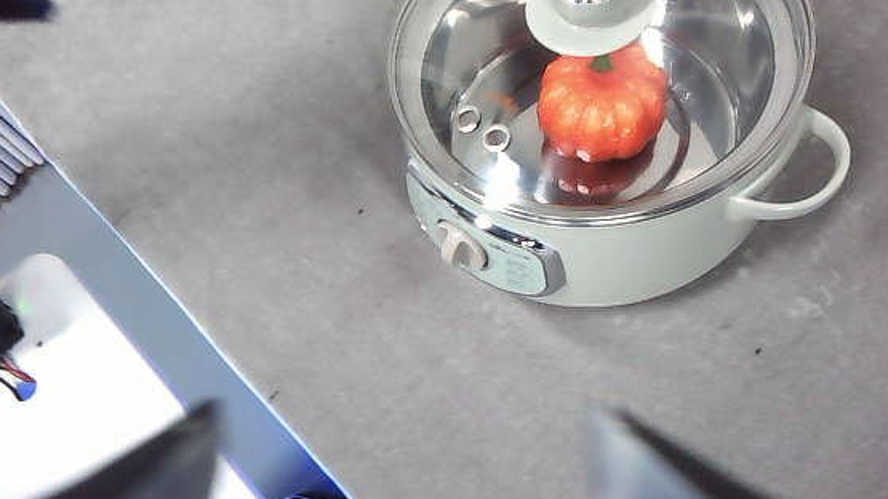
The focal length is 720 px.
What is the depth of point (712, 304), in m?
0.486
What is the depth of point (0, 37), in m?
0.745
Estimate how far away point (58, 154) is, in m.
0.660
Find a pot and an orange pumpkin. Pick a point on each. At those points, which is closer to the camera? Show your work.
Pot: pixel (610, 240), depth ≈ 39.3 cm
Orange pumpkin: pixel (600, 101), depth ≈ 44.8 cm
Comparison: 39.3 < 44.8
Answer: pot
